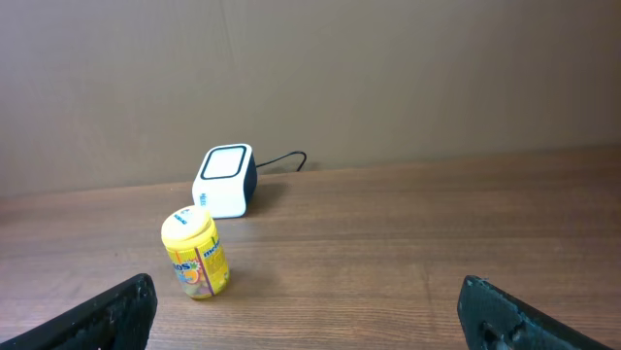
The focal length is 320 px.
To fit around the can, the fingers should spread 5.2cm.
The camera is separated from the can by 32.6cm.
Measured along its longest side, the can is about 10.3cm.
